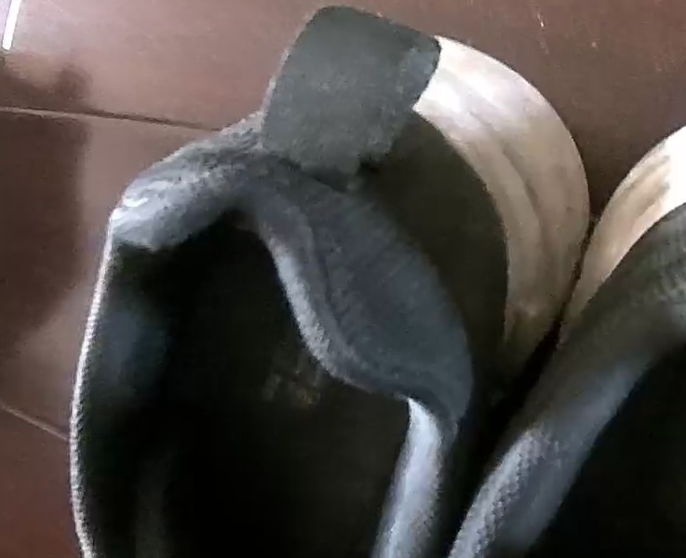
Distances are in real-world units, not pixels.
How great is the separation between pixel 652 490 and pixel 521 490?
0.144ft

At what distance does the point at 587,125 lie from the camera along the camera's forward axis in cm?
12.3

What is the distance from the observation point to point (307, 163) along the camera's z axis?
78 millimetres

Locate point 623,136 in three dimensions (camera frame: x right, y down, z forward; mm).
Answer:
(51, -28, 121)

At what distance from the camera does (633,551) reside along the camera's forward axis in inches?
4.30

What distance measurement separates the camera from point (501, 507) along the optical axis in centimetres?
8.3

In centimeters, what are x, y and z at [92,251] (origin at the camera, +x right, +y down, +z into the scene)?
(-6.6, -0.9, 17.6)

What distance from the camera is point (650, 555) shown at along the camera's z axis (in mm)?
108

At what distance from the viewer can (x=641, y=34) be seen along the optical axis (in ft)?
0.38

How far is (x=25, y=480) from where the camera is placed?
20.1 centimetres

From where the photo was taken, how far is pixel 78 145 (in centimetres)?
17.2

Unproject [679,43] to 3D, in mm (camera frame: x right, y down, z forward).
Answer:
(60, -47, 114)

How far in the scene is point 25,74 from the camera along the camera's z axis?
0.587ft
